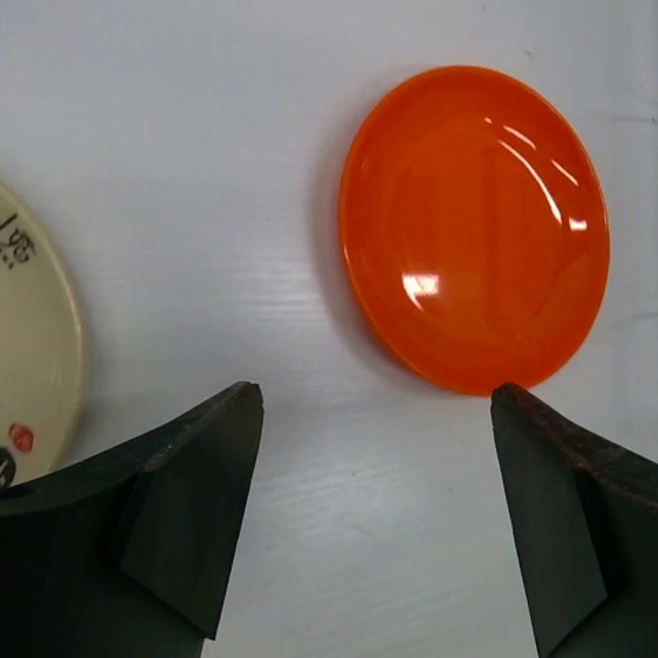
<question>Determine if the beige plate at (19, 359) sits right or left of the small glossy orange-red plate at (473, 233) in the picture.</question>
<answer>Left</answer>
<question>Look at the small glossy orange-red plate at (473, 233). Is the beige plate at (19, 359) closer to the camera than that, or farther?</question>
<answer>Closer</answer>
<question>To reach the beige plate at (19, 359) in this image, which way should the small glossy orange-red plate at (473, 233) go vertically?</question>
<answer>Down</answer>
